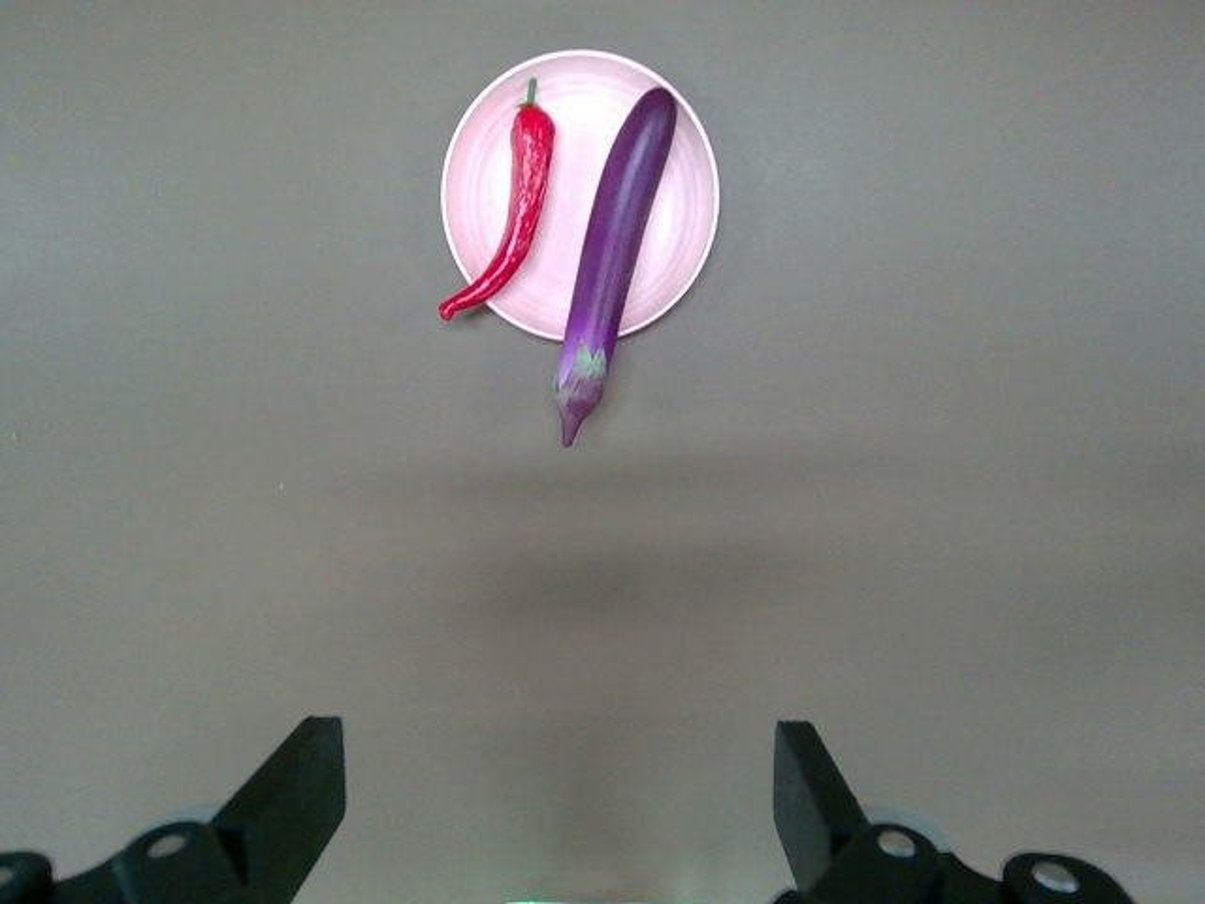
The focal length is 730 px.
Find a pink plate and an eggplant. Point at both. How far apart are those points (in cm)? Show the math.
Pink plate: pixel (588, 93), depth ≈ 51.5 cm
Eggplant: pixel (633, 168), depth ≈ 49.2 cm
Difference across the image ≈ 7.0 cm
Depth difference = 51.5 - 49.2 = 2.3 cm
Straight-line distance = sqrt(difference across the image^2 + depth difference^2) = sqrt(7.0^2 + 2.3^2) = 7.4 cm
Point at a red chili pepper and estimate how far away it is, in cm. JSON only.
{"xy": [533, 130], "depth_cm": 50.6}
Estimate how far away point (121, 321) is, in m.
0.57
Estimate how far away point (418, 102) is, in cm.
52.8
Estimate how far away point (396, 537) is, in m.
0.60
